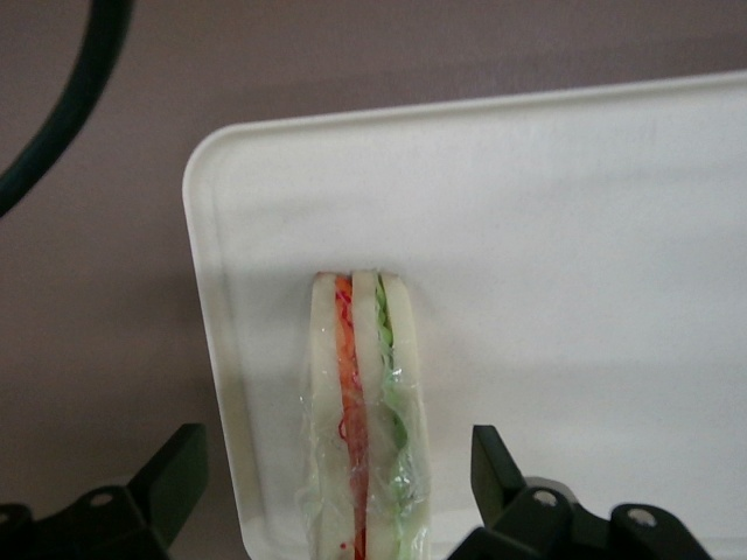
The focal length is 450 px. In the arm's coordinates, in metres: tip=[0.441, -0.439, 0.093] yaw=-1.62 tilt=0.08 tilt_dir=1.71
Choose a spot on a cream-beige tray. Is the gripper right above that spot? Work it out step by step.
Cream-beige tray: pixel (560, 233)
Where the gripper would land: (353, 397)
Gap right in the image ≈ 0.100 m
Gap up in the image ≈ 0.065 m
Image right, in the arm's axes = (cos(yaw), sin(yaw)) = (cos(-1.62), sin(-1.62)) = (-0.049, -0.999)
Image up, in the arm's axes = (-sin(yaw), cos(yaw)) = (0.999, -0.049)
Move = gap right × image right + gap up × image up = 0.100 × (-0.049, -0.999) + 0.065 × (0.999, -0.049) = (0.060, -0.103) m
New position = tip + move = (0.441, -0.439) + (0.060, -0.103) = (0.501, -0.542) m
Distance to move = √(0.060² + (-0.103)²) = 0.119 m
Lined up (within 0.02 m)? 0.119 ≥ 0.02, so no
